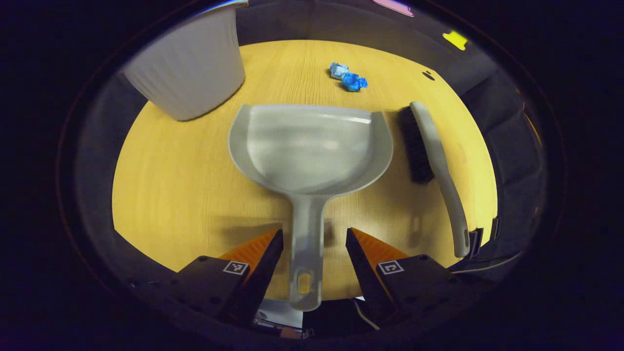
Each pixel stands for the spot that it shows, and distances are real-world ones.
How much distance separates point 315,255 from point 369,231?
3.40 inches

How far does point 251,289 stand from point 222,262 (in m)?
0.025

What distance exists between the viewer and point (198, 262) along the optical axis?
6.4 cm

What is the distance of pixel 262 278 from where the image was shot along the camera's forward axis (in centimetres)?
7.9

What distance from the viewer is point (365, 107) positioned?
20.8 cm

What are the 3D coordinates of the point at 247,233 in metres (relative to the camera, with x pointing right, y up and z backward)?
(-0.071, -0.070, -0.155)

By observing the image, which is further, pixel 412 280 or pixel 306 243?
pixel 306 243

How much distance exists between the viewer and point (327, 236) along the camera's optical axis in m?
0.162

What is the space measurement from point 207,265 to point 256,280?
0.103ft

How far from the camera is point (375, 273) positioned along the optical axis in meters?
0.067

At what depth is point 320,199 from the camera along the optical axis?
0.131 meters

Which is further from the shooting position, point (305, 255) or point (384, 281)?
point (305, 255)

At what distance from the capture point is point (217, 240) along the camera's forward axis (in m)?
0.149

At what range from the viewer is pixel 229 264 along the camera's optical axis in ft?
0.222

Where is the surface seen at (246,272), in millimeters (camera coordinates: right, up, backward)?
(-36, -59, -66)

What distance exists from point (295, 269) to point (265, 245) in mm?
32
